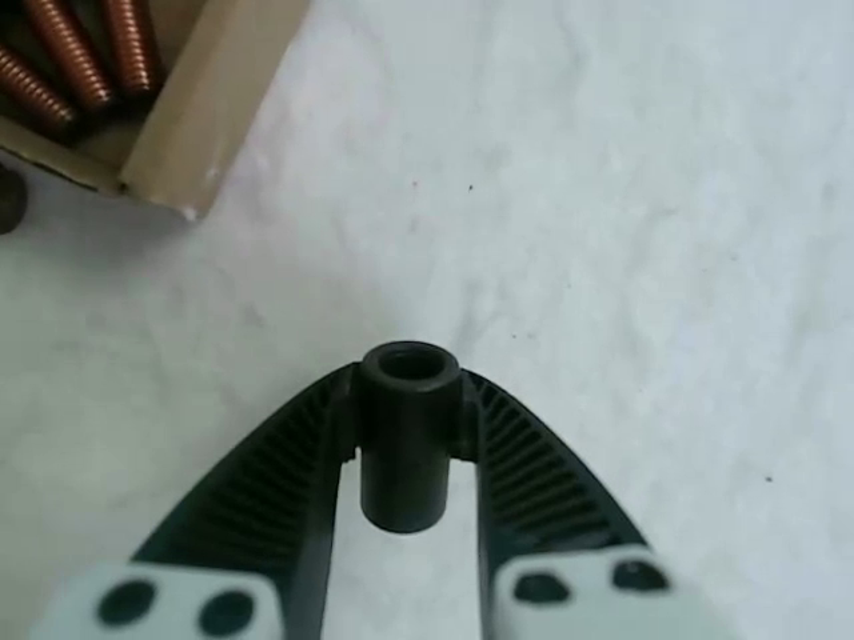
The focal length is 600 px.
What is the true length of the upright black sleeve seen at 407,454, not its size in pixels? In mm, please. Digits only.
42
Verify: width of the upright black sleeve seen at 407,454 > 10 mm? Yes or no?
yes
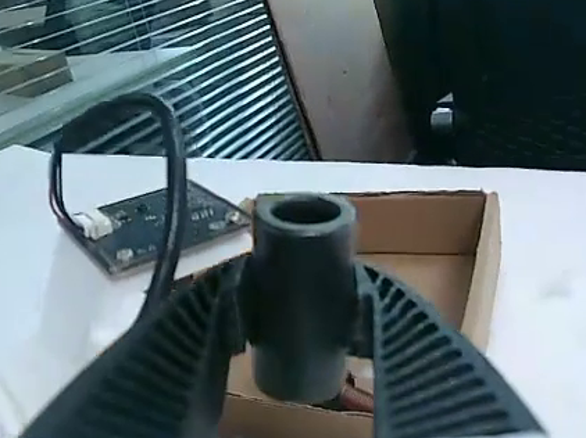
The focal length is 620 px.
What is the true length of the upright sleeve seen at 303,241, not its size in pixels? In mm, please. Digits only.
41
Verify: width of the upright sleeve seen at 303,241 > 50 mm? Yes or no?
no
